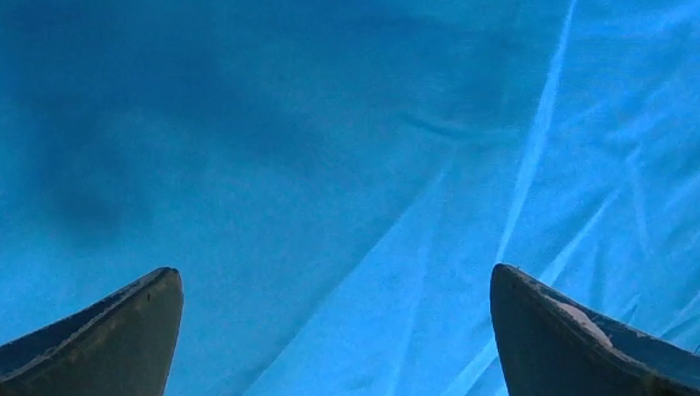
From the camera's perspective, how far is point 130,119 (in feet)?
0.464

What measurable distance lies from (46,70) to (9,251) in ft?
0.178

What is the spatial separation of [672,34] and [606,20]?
0.035m

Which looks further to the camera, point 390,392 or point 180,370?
point 390,392

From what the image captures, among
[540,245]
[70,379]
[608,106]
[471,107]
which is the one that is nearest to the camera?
[70,379]

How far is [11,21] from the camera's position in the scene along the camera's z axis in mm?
120

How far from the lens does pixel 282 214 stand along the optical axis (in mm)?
176

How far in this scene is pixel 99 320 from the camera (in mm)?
102

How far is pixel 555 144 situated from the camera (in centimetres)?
20.7

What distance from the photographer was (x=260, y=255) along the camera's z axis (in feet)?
0.593

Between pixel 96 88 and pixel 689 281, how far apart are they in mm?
318

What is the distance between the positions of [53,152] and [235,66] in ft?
0.171

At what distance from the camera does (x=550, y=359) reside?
0.350ft

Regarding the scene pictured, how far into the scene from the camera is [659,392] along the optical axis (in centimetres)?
7.1

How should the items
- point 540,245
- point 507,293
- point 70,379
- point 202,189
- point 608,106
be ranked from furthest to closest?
point 540,245, point 608,106, point 202,189, point 507,293, point 70,379

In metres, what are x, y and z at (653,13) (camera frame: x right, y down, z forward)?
(0.107, -0.065, 0.191)

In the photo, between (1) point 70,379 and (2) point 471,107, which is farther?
(2) point 471,107

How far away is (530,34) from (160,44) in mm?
115

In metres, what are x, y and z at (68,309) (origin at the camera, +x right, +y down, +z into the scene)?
(-0.088, 0.035, 0.164)

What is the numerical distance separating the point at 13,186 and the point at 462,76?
135mm

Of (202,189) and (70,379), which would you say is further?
(202,189)

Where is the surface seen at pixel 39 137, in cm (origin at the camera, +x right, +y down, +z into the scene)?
(-7.9, -1.5, 13.5)

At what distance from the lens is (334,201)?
0.181 metres
